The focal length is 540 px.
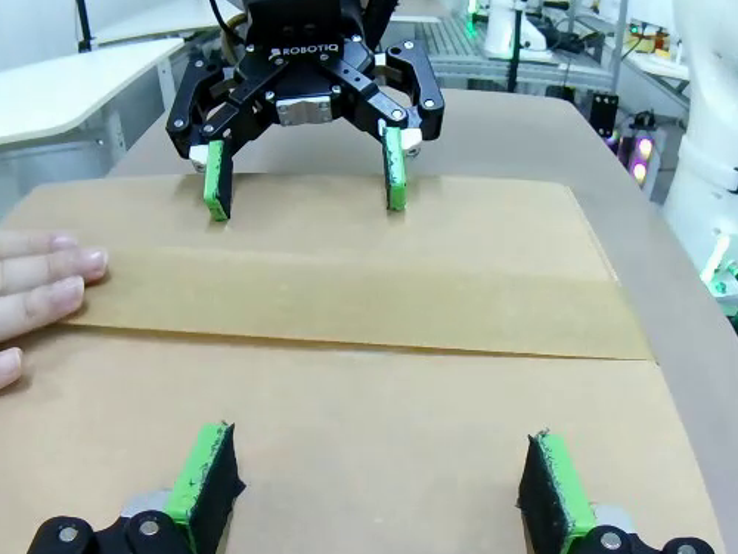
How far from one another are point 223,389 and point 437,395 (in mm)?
73

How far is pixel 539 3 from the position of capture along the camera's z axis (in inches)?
85.48

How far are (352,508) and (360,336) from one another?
7.5 cm

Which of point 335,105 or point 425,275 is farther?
point 335,105

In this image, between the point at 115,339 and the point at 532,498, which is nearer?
the point at 532,498

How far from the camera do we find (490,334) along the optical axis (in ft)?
0.656

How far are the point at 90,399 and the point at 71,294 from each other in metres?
0.053

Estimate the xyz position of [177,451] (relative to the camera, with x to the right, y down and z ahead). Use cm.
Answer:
(-5.9, 5.3, 15.2)

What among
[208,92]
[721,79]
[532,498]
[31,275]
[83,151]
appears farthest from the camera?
[83,151]

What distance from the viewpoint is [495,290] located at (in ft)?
0.724

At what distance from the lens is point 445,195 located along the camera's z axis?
11.28 inches

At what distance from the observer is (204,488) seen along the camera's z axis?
0.108 metres

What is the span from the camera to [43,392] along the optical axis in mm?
171

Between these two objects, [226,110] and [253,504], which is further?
[226,110]

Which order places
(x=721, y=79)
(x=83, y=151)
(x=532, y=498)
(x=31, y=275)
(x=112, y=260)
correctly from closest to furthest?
1. (x=532, y=498)
2. (x=31, y=275)
3. (x=112, y=260)
4. (x=721, y=79)
5. (x=83, y=151)

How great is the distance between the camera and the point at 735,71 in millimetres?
479

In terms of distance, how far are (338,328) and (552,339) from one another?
0.271 feet

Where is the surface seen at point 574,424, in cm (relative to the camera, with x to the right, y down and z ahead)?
(6.9, 4.8, 16.4)

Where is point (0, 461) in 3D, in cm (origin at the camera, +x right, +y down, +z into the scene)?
(-12.1, 5.9, 14.0)

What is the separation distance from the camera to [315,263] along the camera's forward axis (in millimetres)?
236

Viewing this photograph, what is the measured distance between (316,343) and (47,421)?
0.338 feet

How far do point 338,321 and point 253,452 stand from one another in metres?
0.067

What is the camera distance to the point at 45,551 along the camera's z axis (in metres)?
0.076
